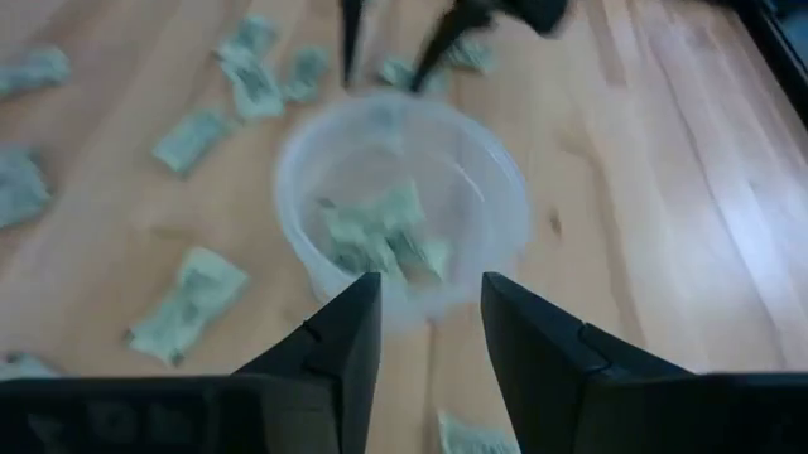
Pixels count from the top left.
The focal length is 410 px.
**Question:** Please give the horizontal and the vertical move that line up the jaws with the container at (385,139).
**Answer:** left 1.9 centimeters, up 2.3 centimeters

**Question:** Depth of the container from the viewer?
**Answer:** 20.6 centimeters

**Question:** Does the pale green packet at (206,290) lie left or right of the jaws?
**Answer:** left

**Question:** Along the line the hand is pointing, how far ahead of the fingertips does the pale green packet at (206,290) lie?
**Answer:** 9.4 centimeters

